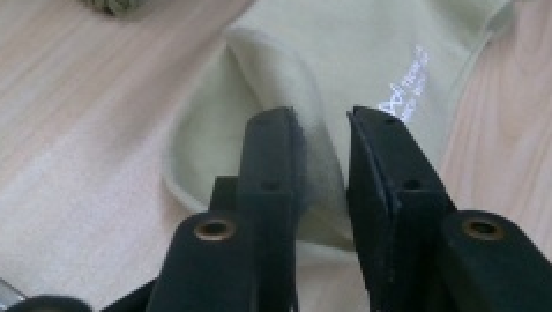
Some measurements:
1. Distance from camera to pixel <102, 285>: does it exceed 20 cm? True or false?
False.
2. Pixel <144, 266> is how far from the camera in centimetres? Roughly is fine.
Pixel <144, 266> appears at a camera distance of 12 cm.
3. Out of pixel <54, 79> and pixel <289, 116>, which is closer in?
Depth-wise, of pixel <54, 79> and pixel <289, 116>, the nearer is pixel <289, 116>.
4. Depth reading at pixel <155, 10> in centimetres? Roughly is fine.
Pixel <155, 10> sits 16 cm from the camera.
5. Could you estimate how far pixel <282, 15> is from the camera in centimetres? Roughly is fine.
Seen from the camera, pixel <282, 15> lies at a depth of 15 cm.
